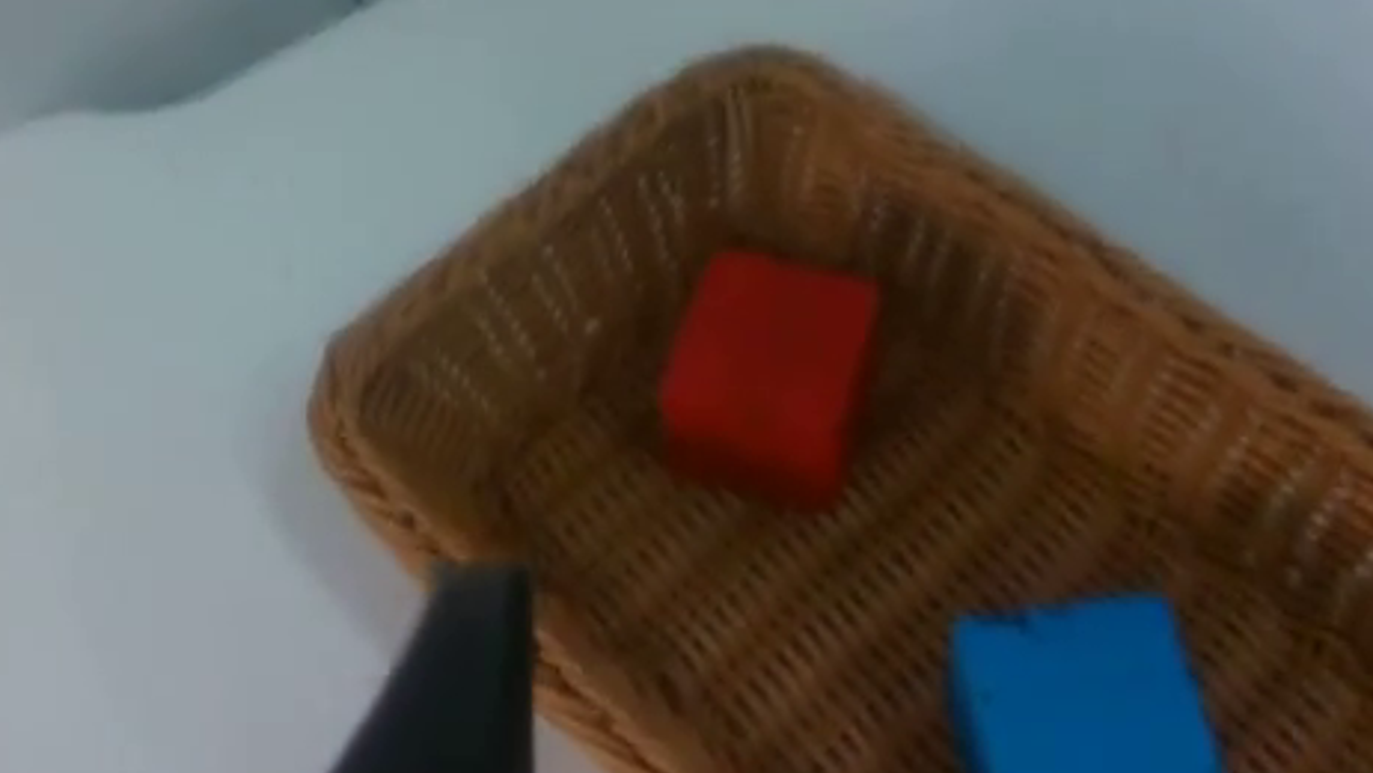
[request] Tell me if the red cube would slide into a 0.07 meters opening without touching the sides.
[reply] yes
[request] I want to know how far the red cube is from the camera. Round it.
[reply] 0.48 meters
